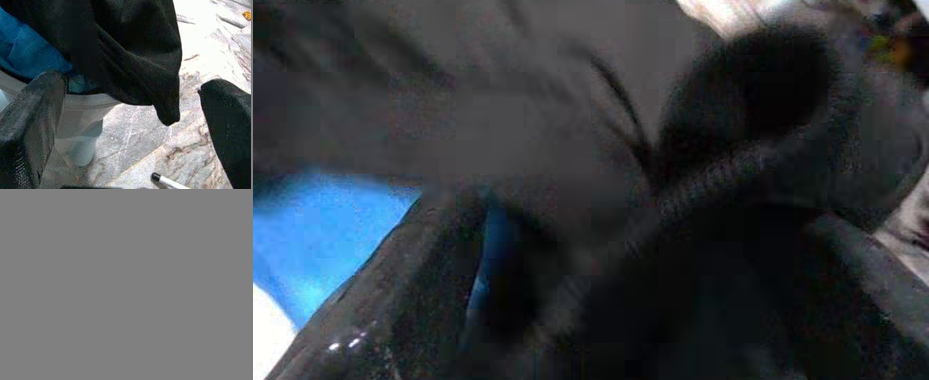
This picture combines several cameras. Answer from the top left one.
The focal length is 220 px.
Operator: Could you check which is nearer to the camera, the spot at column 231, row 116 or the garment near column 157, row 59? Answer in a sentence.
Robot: Between the spot at column 231, row 116 and the garment near column 157, row 59, the one that comes first in depth is the spot at column 231, row 116.
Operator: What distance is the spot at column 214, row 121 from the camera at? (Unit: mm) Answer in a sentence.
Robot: Measured from the camera, the spot at column 214, row 121 is 96 mm away.
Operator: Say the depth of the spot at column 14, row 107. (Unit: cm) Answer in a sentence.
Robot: Looking through the camera, the spot at column 14, row 107 is about 6.6 cm away.
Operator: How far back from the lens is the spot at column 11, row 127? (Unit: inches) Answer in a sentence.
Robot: The spot at column 11, row 127 lies at roughly 2.3 in from the camera.
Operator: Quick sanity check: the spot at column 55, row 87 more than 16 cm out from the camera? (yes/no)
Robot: no
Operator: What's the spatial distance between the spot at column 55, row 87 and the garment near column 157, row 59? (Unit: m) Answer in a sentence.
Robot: The 3D distance between the spot at column 55, row 87 and the garment near column 157, row 59 comes to 0.201 m.
